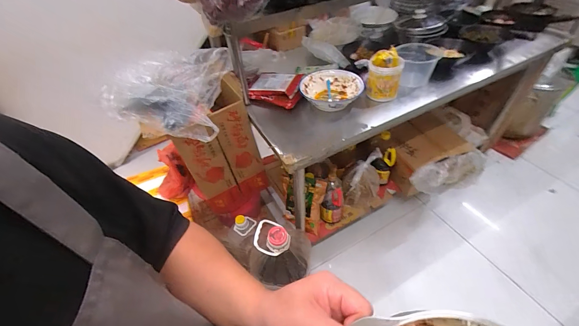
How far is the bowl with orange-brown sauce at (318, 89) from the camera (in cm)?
103.3
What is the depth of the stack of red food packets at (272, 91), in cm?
111.0
